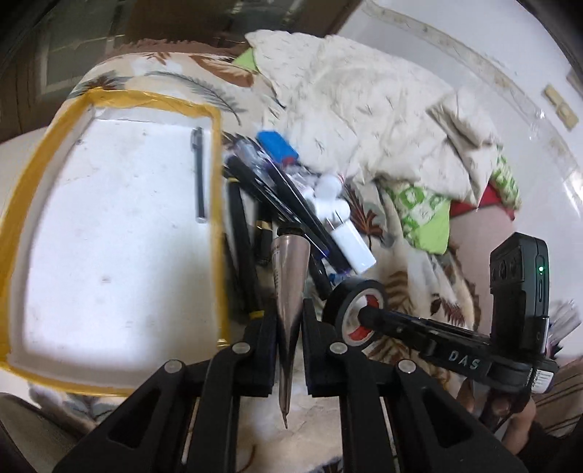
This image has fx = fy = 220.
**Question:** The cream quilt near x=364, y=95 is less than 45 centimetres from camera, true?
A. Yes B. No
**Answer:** A.

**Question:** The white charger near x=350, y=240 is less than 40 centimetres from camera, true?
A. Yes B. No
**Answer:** A.

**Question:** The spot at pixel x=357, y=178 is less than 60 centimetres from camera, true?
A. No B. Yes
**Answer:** B.

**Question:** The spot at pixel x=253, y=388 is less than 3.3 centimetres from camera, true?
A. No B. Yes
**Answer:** A.

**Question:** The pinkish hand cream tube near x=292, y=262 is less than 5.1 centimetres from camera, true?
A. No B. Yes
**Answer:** A.

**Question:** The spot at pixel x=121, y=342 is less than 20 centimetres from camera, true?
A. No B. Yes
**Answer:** B.

